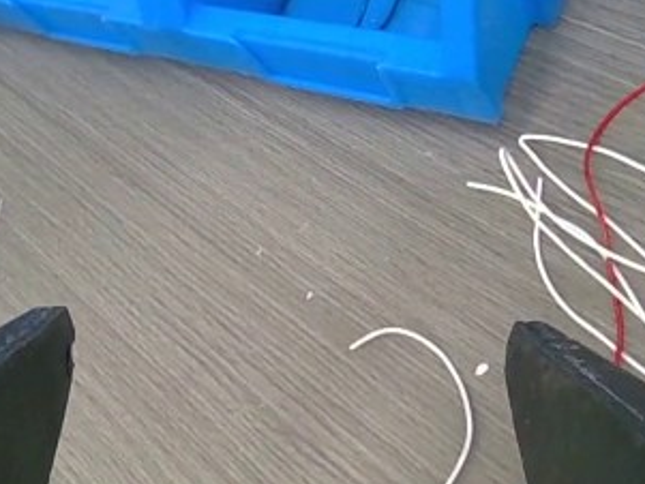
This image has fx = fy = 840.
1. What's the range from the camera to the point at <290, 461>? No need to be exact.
0.33 m.
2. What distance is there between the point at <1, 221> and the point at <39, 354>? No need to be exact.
0.34 m.
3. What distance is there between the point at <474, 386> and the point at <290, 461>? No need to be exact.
0.08 m.
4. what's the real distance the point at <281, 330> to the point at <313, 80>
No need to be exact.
0.11 m.
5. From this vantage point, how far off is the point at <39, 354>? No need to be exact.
0.13 m.
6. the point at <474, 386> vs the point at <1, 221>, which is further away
The point at <1, 221>.
